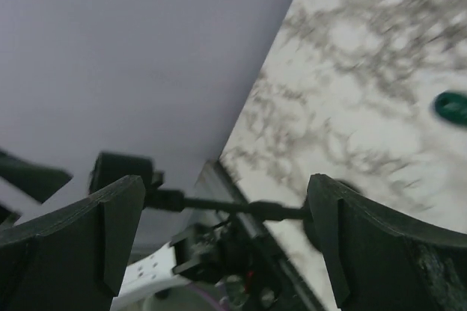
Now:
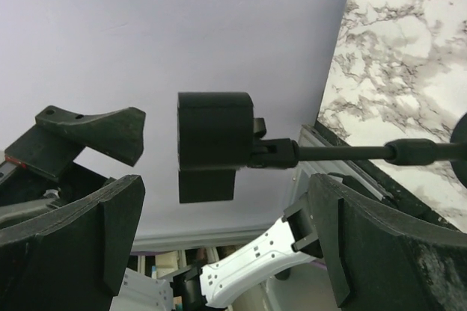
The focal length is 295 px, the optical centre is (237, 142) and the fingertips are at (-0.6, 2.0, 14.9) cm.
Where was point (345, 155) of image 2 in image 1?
[218, 207]
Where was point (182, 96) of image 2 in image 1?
[105, 155]
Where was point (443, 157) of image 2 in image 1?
[289, 217]
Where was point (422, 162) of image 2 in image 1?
[275, 218]
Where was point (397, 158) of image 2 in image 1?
[257, 214]
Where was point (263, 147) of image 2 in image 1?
[159, 195]
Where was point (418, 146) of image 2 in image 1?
[272, 207]
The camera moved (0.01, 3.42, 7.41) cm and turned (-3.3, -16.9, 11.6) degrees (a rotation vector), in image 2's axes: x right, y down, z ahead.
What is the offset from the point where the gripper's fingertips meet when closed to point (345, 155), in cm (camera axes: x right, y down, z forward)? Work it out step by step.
Same point in image 1: (218, 207)
Lens distortion: small
Corrected for the turn = (218, 207) rotated by (3.3, 16.9, -11.6) degrees = (318, 185)
Disparity in y = 185 − 155 = 30 px
Pixels from centre = 185 − 142 = 43 px
Depth = (focal length × move down − pixels from centre × move ahead) ÷ disparity = (295 × 3.42 − 43 × 7.41) ÷ 30 = (1008.9 − 318.63) ÷ 30 = 690.27 ÷ 30 = 23.0 cm
Right of the camera = (x − centre x) × depth ÷ focal length = (345 − 237) × 23.0 ÷ 295 = 8.4 cm
Down from the camera = (y − centre y) × depth ÷ focal length = (155 − 142) × 23.0 ÷ 295 = 1.0 cm
Offset = (right, down, depth) − fingertips = (8.4, 1.0, 23.0) − (-0.6, 2.0, 14.9) = (9.0, -1.0, 8.1) cm
Between the fingers? no
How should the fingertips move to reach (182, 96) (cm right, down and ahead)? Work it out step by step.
Same point in image 1: (105, 155)
Lens distortion: small
Corrected for the turn = (105, 155) rotated by (3.3, 16.9, -11.6) degrees = (203, 153)
Disparity in y = 153 − 96 = 57 px
Pixels from centre = 153 − 142 = 11 px
Depth = (focal length × move down − pixels from centre × move ahead) ÷ disparity = (295 × 3.42 − 11 × 7.41) ÷ 57 = (1008.9 − 81.51) ÷ 57 = 927.39 ÷ 57 = 16.3 cm
Right of the camera = (x − centre x) × depth ÷ focal length = (182 − 237) × 16.3 ÷ 295 = -3.0 cm
Down from the camera = (y − centre y) × depth ÷ focal length = (96 − 142) × 16.3 ÷ 295 = -2.5 cm
Offset = (right, down, depth) − fingertips = (-3.0, -2.5, 16.3) − (-0.6, 2.0, 14.9) = (-2.4, -4.5, 1.4) cm
Between the fingers? no
